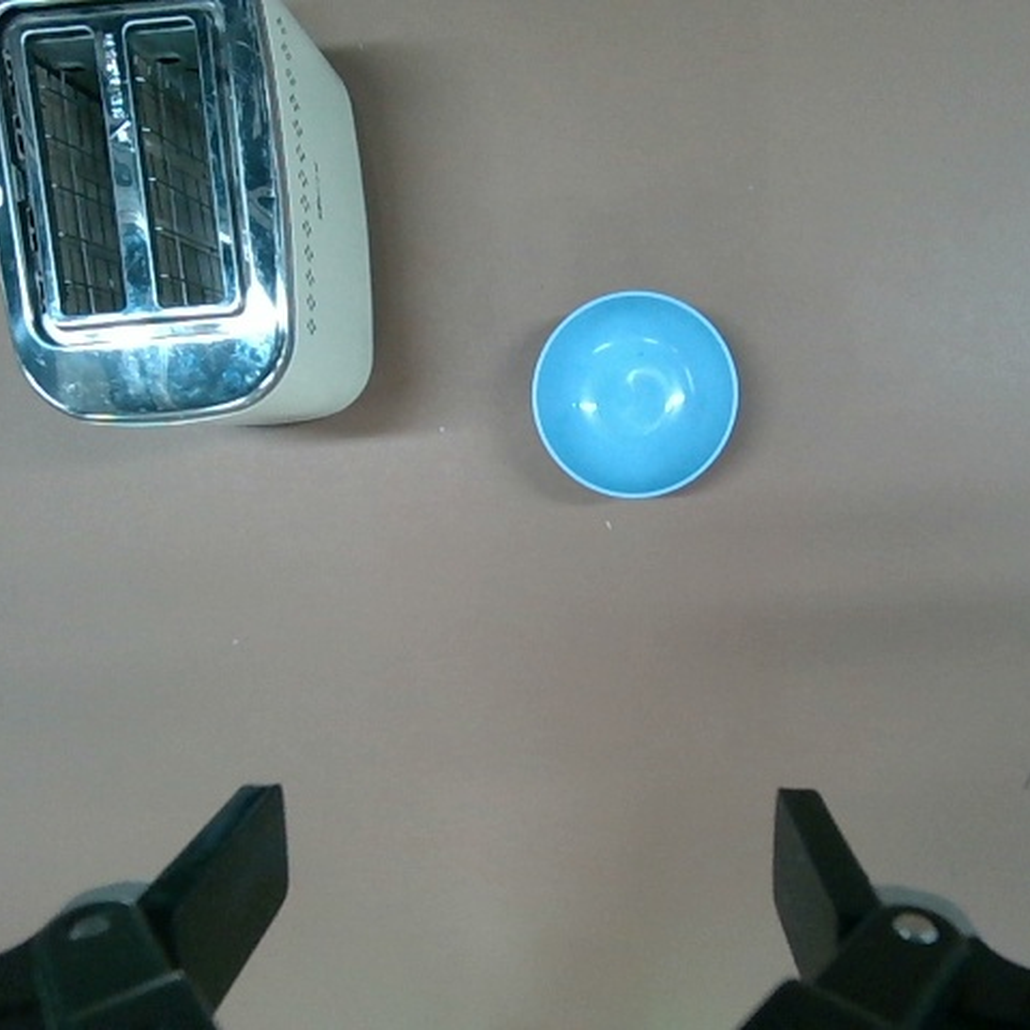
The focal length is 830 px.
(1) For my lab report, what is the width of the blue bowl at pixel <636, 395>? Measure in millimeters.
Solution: 138 mm.
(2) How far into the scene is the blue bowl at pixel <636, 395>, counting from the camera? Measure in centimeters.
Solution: 58.0 cm.
